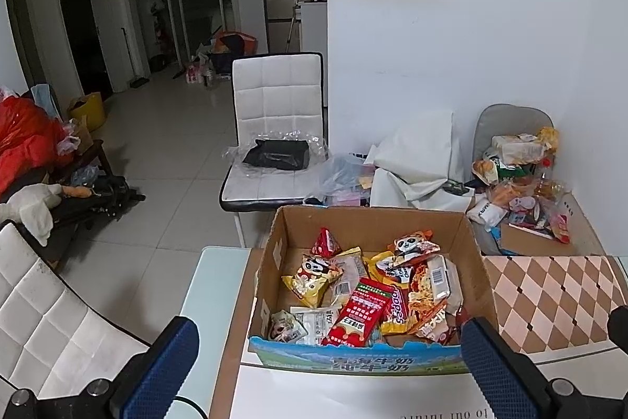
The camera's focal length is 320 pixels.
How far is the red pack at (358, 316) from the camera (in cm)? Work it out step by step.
Real size ~ 6.0 cm
Edge pixels: (343, 306), (376, 327)
Size in the image = sqrt((376 - 343)**2 + (327 - 306)**2) = 39 px
Distance from the camera = focal length * real size / size in the image = 320 * 6.0 / 39 = 49.2 cm
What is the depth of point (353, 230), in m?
0.58
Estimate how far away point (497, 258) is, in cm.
60.3
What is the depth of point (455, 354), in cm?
38.5
